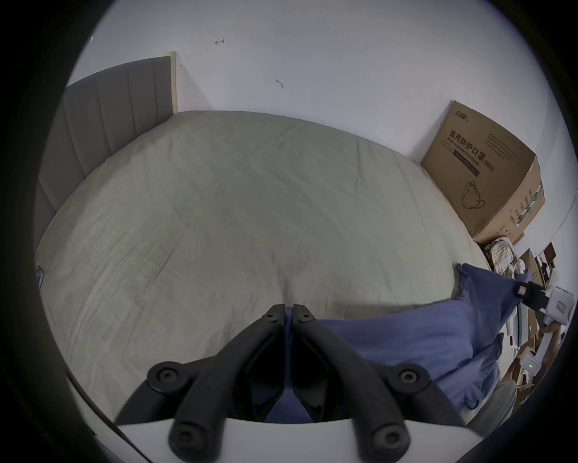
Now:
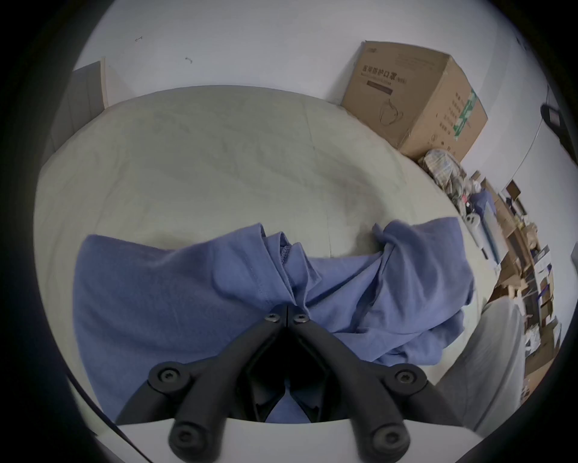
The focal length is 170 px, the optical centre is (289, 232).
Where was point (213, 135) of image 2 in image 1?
[368, 255]
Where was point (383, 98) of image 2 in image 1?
[469, 177]
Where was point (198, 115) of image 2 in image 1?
[330, 197]
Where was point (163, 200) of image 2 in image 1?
hidden
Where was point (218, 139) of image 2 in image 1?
[375, 264]
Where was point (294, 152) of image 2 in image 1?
[427, 283]
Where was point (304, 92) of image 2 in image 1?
[391, 147]
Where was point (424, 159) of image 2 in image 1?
[490, 248]
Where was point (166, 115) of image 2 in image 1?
[287, 180]
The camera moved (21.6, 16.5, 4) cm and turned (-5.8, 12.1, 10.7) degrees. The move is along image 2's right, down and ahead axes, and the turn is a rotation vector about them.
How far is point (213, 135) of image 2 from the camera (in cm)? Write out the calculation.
In image 1: (368, 255)
Lens distortion: too large to triangulate
Estimated depth ≈ 25.6 cm
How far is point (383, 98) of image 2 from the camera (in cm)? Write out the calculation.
In image 1: (469, 177)
Lens distortion: too large to triangulate
Estimated depth ≈ 53.5 cm
